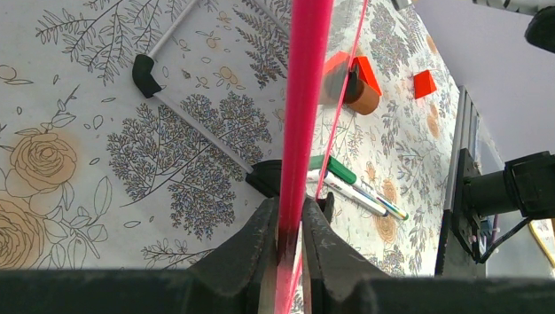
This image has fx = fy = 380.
- Give the depth of the point at (262,119) relative to the camera. Report lengths in millimeters. Tell me briefly.
- 299 mm or so.
- Work out how much farther the point at (425,85) lies from the camera than the point at (68,99) does. Report lengths in millimeters. Answer in a sentence.
- It's 374 mm farther away.
- Could you estimate how far the point at (399,229) is from the camera, in millimeters? Tell me briefly.
- Maybe 405 mm.
- Which is further into the scene, the point at (387,38) or the point at (110,182)? Answer in a sentence.
- I'd go with the point at (387,38).
